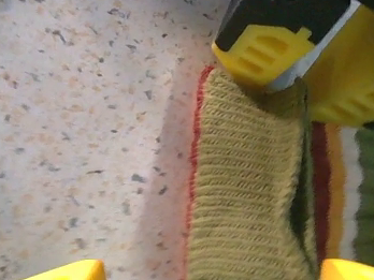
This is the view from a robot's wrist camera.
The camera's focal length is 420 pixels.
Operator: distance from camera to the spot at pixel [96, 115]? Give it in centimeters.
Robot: 15.1 centimeters.
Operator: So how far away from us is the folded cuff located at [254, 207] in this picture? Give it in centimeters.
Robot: 13.8 centimeters.
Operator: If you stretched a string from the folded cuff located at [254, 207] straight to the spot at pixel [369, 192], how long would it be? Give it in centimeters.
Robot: 8.0 centimeters.
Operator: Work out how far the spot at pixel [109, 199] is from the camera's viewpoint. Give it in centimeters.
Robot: 14.9 centimeters.
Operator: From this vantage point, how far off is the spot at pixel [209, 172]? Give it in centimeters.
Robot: 14.4 centimeters.
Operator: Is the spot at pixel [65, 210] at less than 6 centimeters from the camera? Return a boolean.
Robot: False
